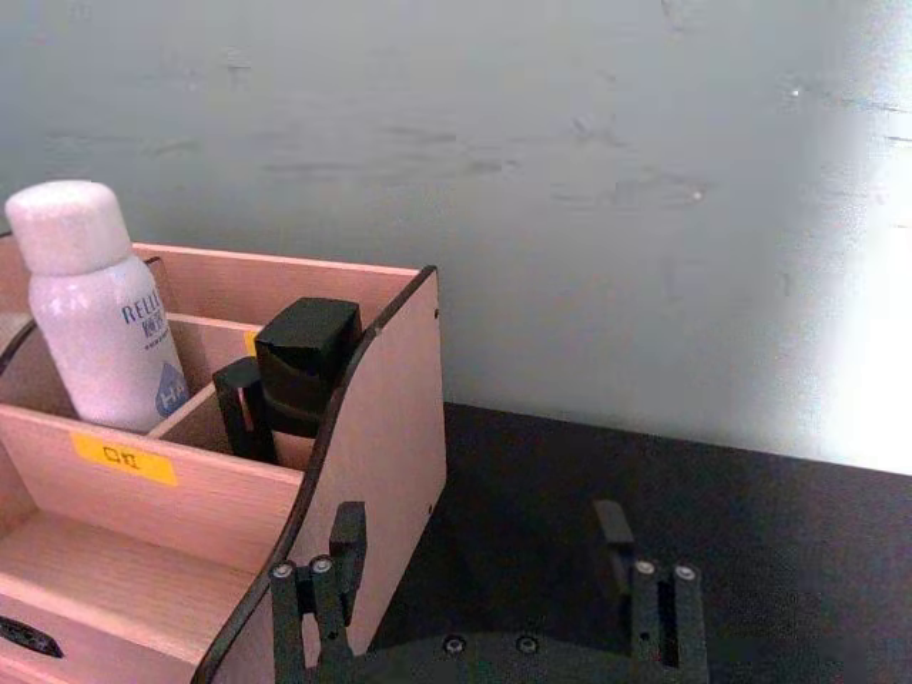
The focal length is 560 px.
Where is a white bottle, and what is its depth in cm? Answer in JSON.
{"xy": [100, 315], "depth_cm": 21.0}
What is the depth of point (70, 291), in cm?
20.6
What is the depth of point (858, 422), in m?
0.334
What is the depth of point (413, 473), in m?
0.276
